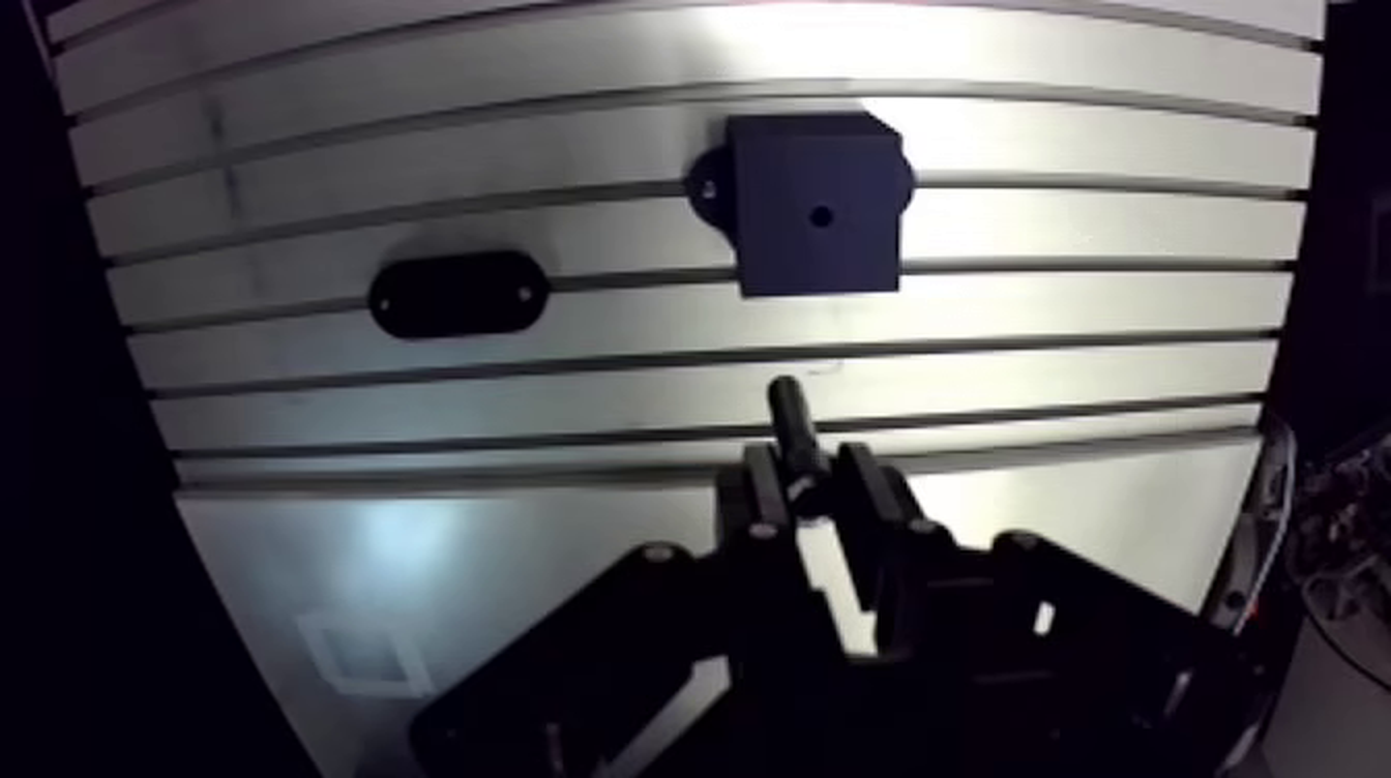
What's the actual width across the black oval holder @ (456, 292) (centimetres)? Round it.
Best guess: 5 cm.
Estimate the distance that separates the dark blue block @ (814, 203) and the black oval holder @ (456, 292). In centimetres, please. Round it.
It's about 20 cm.
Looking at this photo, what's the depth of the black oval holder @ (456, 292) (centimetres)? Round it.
Approximately 42 cm.
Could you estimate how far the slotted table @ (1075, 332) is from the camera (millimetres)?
Around 436 mm.
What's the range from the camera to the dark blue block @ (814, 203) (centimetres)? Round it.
About 34 cm from the camera.
